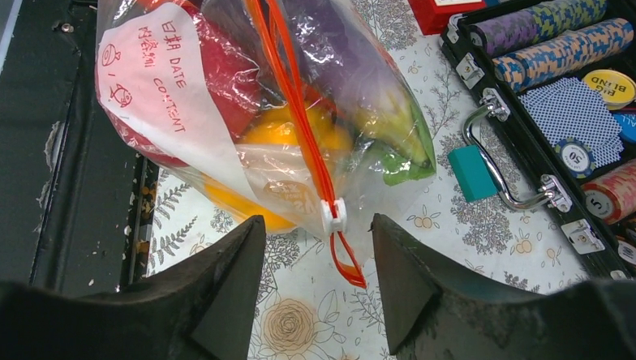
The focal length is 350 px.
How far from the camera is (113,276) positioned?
0.261 meters

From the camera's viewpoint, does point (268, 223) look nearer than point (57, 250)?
Yes

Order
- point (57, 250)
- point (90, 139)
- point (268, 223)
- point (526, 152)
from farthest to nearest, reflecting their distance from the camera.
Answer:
point (526, 152)
point (90, 139)
point (57, 250)
point (268, 223)

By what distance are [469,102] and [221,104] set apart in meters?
0.297

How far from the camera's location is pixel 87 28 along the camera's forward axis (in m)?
0.327

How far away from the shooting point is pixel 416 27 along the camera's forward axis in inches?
15.37

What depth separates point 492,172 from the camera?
1.078 feet

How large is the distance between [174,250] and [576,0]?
0.476 meters

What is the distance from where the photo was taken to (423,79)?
36.6 centimetres

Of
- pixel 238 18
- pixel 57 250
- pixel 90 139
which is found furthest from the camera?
pixel 90 139

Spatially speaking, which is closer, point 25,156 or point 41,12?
point 25,156

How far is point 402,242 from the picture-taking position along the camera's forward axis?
107 millimetres

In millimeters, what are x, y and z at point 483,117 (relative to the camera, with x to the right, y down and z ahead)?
(171, -64, 359)

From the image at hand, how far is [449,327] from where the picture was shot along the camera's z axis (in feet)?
0.197

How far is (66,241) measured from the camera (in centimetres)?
26.5

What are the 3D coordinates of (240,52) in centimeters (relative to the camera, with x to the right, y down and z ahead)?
(-3.2, -5.3, 14.5)

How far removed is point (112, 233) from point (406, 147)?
0.236 metres

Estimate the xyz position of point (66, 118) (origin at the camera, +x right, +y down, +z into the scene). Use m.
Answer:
(-0.213, -0.052, 0.294)

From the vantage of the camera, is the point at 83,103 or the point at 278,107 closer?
the point at 278,107

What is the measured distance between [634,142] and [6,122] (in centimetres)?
59.4

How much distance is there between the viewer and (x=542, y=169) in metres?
0.312

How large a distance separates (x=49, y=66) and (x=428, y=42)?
1.221ft

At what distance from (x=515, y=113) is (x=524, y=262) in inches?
5.34
